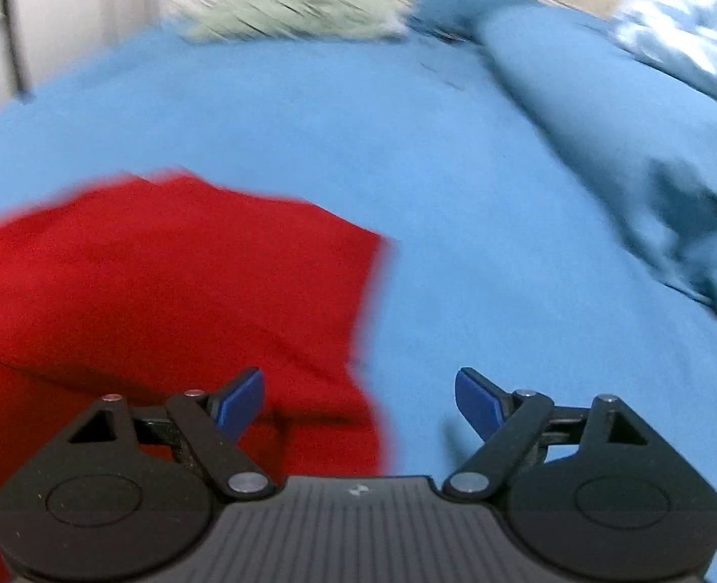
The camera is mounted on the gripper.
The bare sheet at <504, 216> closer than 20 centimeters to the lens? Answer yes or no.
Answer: no
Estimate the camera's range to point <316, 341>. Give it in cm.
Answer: 22.5 centimeters
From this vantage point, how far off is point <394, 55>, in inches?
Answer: 33.2 inches
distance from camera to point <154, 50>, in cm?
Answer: 82.4 centimeters
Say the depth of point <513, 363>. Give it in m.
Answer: 0.236 meters
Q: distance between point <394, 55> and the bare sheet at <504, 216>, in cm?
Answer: 73.4 centimeters
